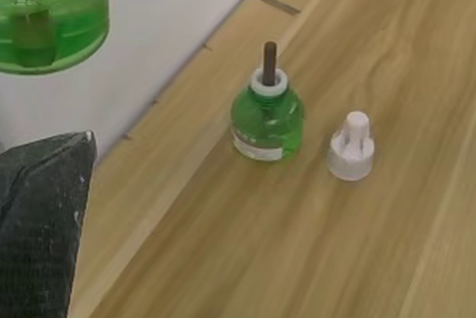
Q1. Reading this image like a line of Arabic text, which would you reach first, the green liquid bottle at (29, 23) or the white cap at (349, 159)?
A: the green liquid bottle B: the white cap
A1. B

Q2. Swinging the camera left or right: which one points it more away from the white cap at (349, 159)?
A: right B: left
A2. B

Q3. Does the green liquid bottle at (29, 23) come after or before the image centre in a left-to-right scan?
A: before B: after
A3. A

Q4. Using a depth slice that isolates whichever of the white cap at (349, 159) and the green liquid bottle at (29, 23) is nearer, would the slice contain the green liquid bottle at (29, 23)?
A: no B: yes
A4. B

